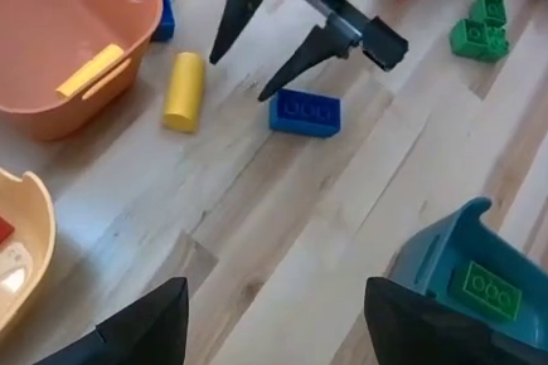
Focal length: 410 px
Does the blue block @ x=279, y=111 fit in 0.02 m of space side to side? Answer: no
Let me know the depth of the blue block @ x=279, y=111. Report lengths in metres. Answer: It's 0.370 m away.
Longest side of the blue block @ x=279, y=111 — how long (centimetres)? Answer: 7.1 cm.
